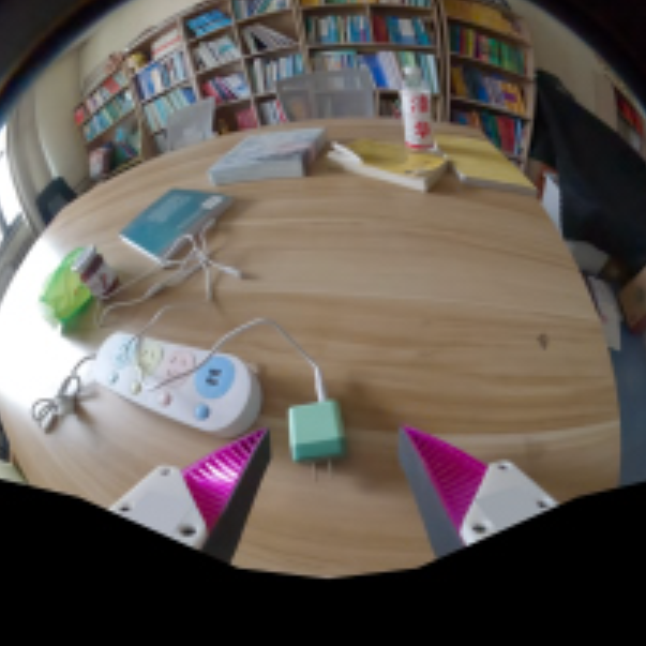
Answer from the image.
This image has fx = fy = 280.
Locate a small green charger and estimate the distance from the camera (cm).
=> (316, 435), 19 centimetres
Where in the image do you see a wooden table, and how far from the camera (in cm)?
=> (451, 303), 28 centimetres
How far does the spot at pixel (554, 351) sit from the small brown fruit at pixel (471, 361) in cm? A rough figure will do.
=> I can't tell, because I don't see any small brown fruit.
